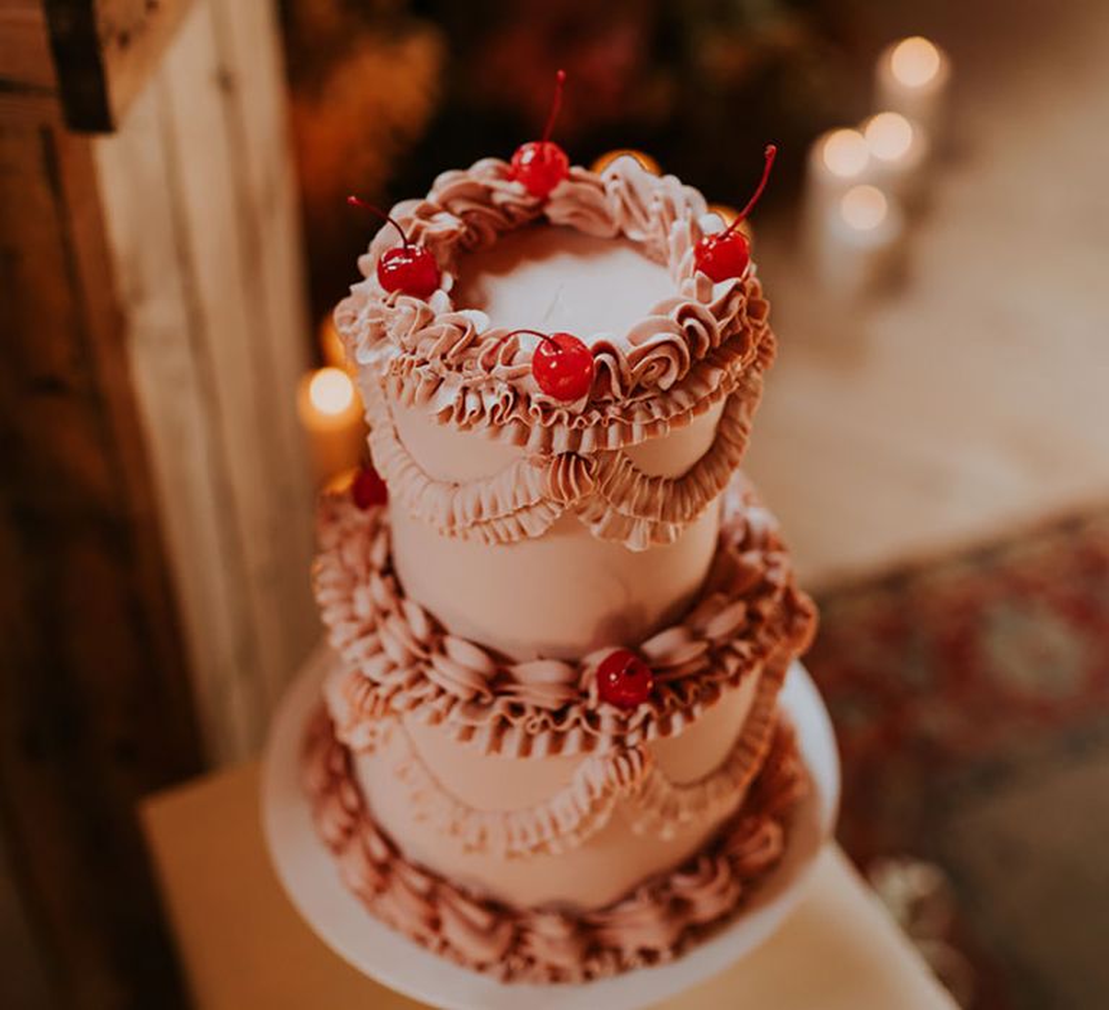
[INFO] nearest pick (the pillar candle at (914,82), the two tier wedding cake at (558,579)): two tier wedding cake
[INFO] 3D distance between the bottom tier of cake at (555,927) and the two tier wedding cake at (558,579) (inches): 6.6
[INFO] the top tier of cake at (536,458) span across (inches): 5.7
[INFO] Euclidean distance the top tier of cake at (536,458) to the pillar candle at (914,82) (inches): 59.2
